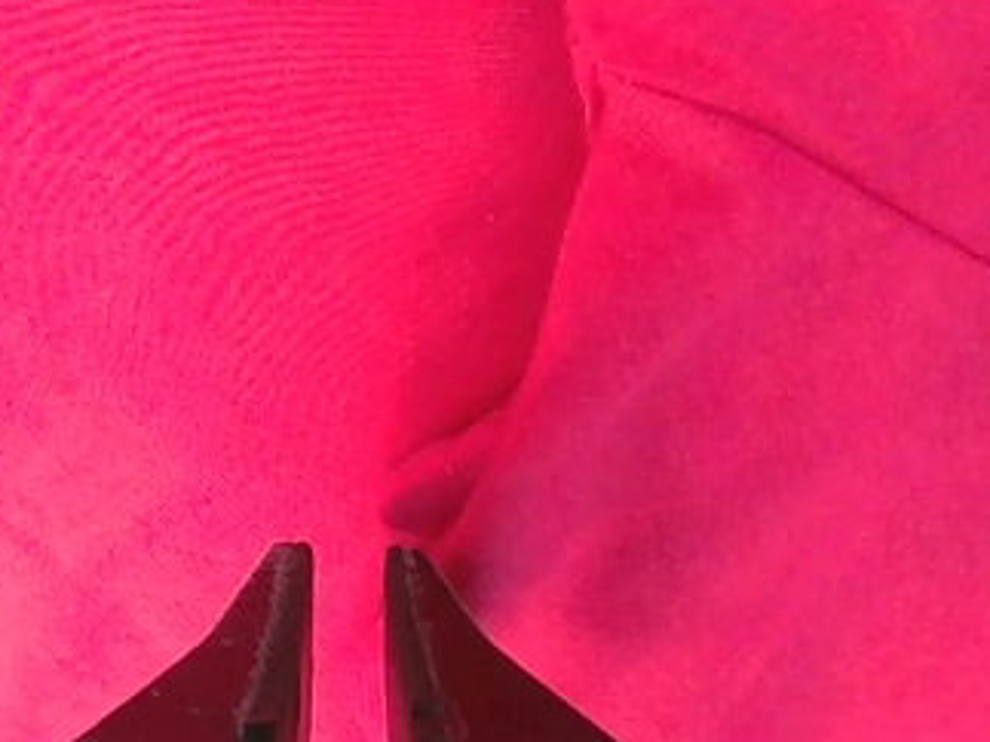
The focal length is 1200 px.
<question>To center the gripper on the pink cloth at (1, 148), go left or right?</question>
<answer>left</answer>
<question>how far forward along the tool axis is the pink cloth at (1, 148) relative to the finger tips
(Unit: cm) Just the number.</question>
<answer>3.5</answer>
